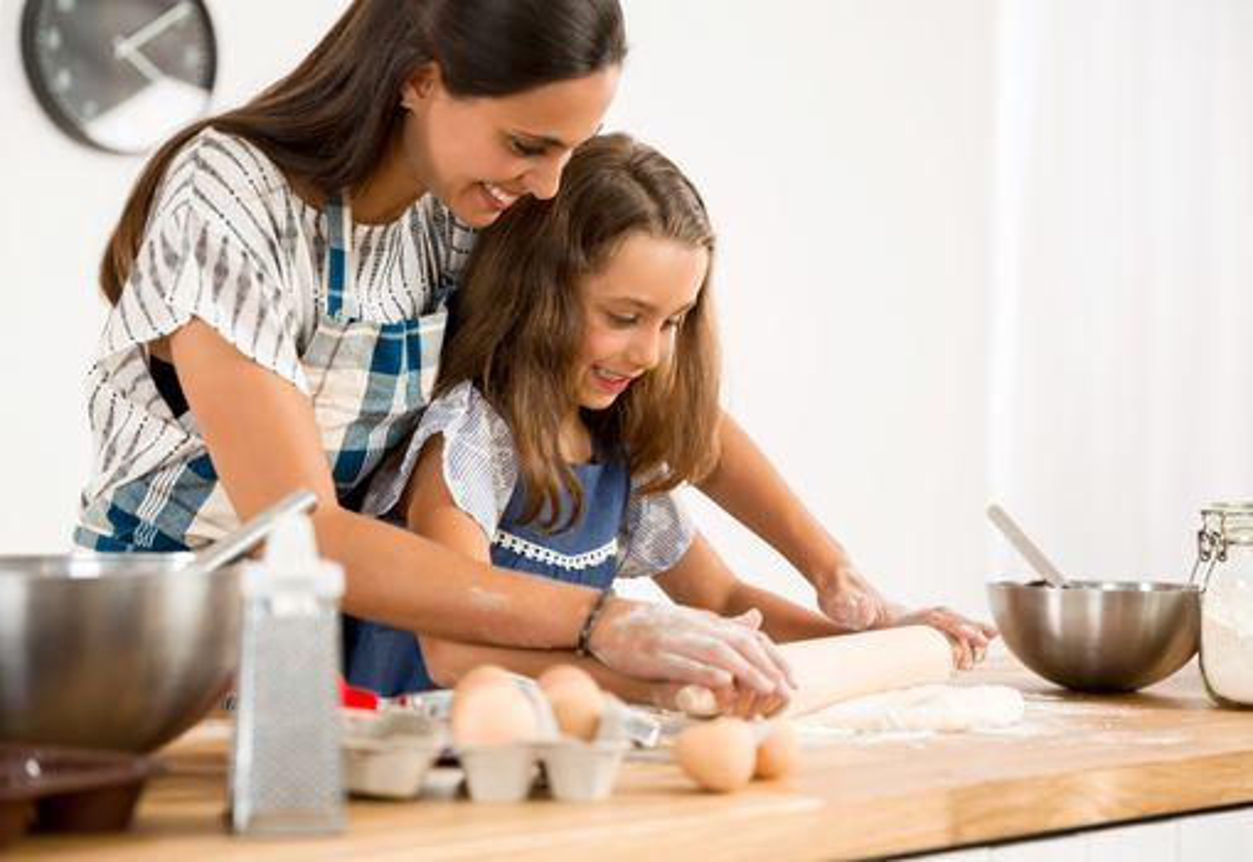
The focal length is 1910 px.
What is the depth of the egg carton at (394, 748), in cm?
110.6
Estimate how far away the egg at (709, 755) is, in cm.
117.2
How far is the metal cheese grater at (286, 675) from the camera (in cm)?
98.1
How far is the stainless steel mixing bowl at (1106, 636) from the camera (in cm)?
191.4
